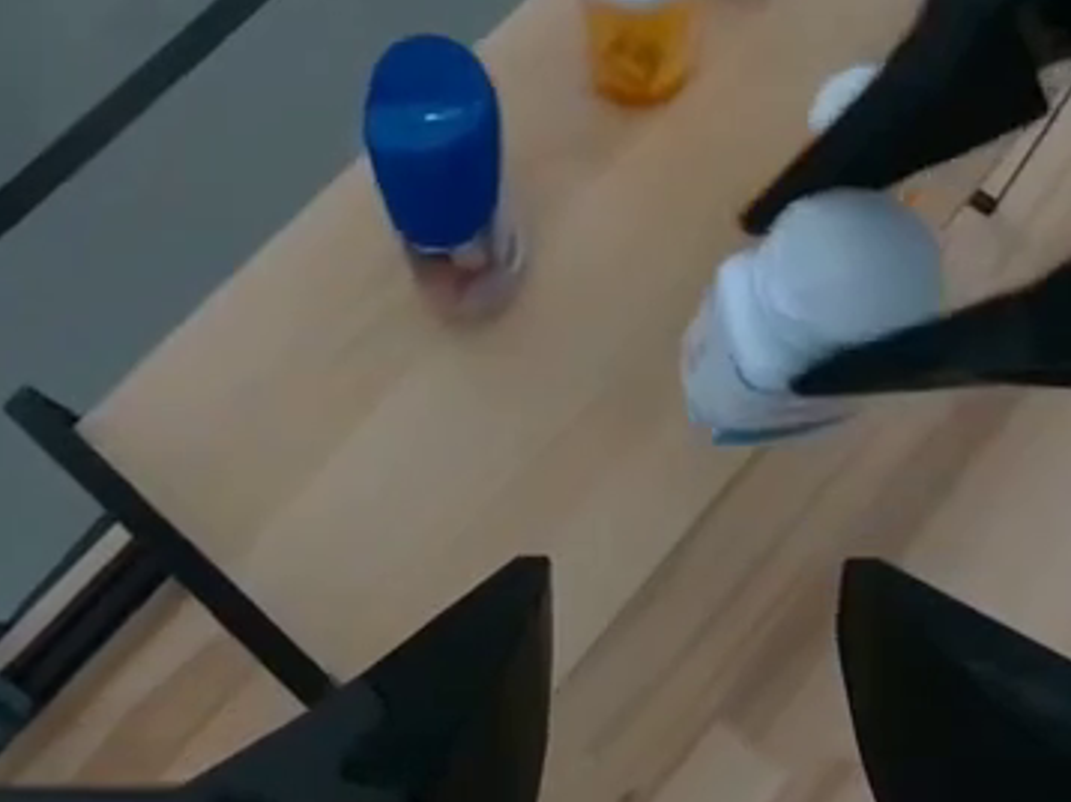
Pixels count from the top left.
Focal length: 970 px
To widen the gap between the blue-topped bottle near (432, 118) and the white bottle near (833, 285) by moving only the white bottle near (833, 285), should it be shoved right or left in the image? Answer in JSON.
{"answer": "right"}
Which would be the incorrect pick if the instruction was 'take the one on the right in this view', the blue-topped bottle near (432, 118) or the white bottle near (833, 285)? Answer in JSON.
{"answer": "the blue-topped bottle"}
